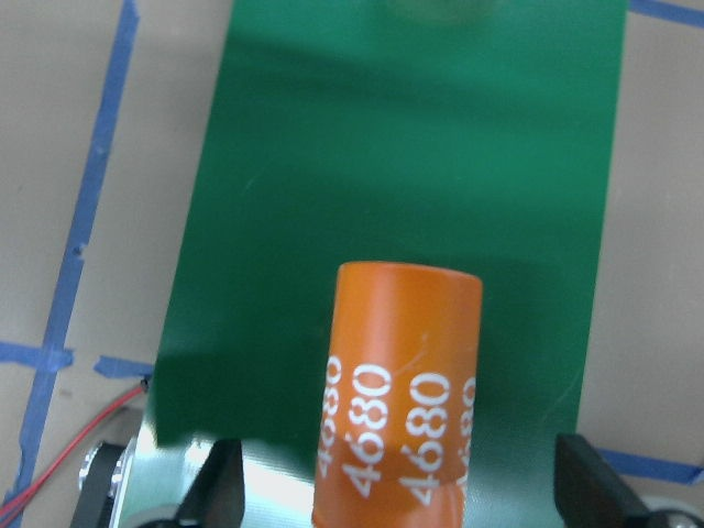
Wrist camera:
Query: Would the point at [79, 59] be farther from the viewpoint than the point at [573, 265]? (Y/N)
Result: Y.
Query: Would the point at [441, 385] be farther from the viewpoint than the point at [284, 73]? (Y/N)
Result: N.
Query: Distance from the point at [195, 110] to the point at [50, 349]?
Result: Around 0.136 meters.
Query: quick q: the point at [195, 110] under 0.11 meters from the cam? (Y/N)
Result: N.
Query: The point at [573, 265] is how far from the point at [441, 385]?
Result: Around 0.077 meters.
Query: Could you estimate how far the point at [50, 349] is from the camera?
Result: Around 0.243 meters.
